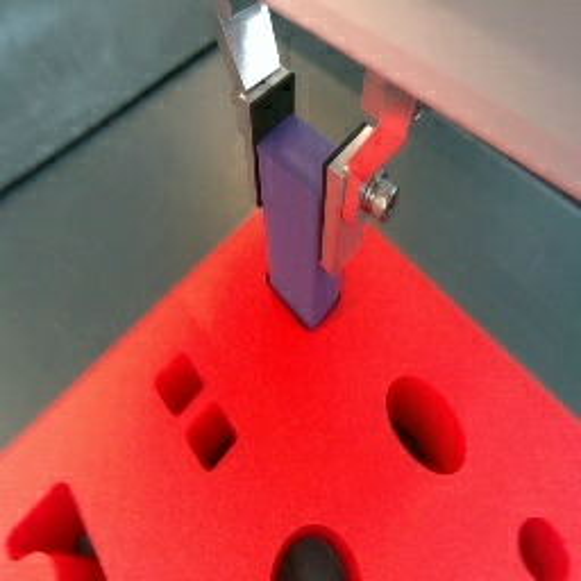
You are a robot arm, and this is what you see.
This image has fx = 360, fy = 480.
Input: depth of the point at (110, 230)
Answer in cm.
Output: 26.3
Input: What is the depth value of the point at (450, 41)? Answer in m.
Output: 0.065
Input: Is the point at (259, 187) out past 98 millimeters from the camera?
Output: yep
